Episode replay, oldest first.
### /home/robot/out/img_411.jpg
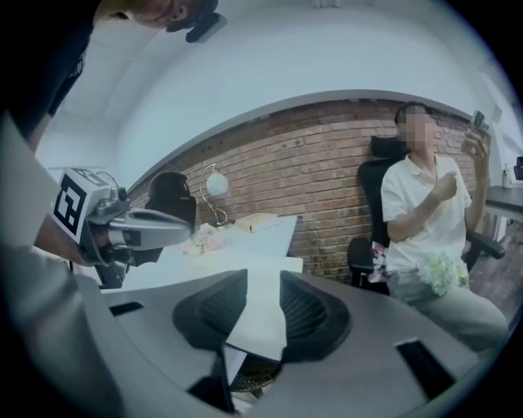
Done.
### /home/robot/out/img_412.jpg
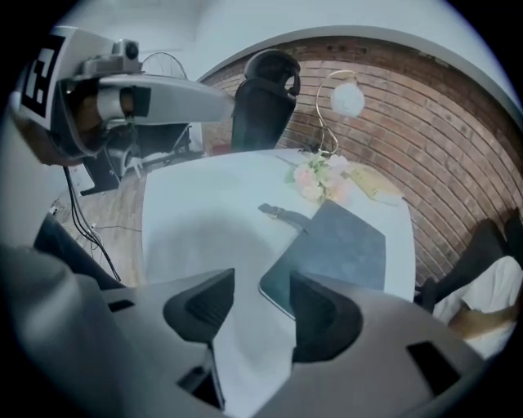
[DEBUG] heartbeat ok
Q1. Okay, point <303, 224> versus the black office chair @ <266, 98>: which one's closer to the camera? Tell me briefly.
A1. It's point <303, 224>.

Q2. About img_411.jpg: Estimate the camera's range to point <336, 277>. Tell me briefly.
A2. Maybe 73.8cm.

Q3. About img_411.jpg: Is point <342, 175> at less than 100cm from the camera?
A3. Yep.

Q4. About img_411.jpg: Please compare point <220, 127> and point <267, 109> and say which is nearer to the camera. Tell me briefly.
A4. Point <267, 109> is nearer.

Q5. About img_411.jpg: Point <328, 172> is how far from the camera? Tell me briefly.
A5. Its depth is about 67.2cm.

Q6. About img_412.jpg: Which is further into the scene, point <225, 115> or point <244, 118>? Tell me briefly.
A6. Point <244, 118> is further away.

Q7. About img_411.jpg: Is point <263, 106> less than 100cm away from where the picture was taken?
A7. Yep.

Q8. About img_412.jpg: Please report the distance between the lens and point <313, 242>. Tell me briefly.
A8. The depth is 17.3cm.

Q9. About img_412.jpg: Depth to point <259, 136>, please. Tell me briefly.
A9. Roughly 51.1cm.

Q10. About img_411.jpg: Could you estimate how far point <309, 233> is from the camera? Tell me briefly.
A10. Roughly 75.8cm.

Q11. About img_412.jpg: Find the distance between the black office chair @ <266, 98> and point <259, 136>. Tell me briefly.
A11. About 17.0cm, straight-line.

